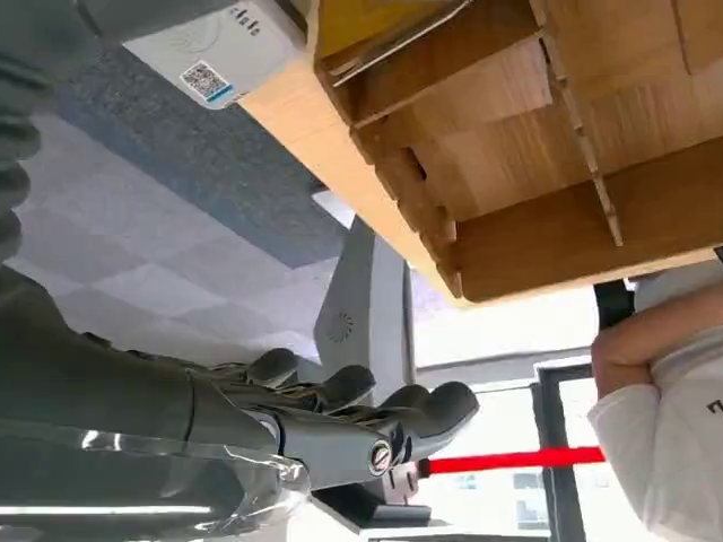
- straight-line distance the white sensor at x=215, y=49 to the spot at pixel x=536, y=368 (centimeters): 324
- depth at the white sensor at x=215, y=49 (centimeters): 27
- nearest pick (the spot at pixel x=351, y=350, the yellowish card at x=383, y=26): yellowish card at x=383, y=26
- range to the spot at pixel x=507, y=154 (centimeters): 30
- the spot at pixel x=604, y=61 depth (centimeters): 24
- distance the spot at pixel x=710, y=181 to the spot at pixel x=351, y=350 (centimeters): 115
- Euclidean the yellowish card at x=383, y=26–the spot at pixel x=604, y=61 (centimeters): 11
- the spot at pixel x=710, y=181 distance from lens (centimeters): 26
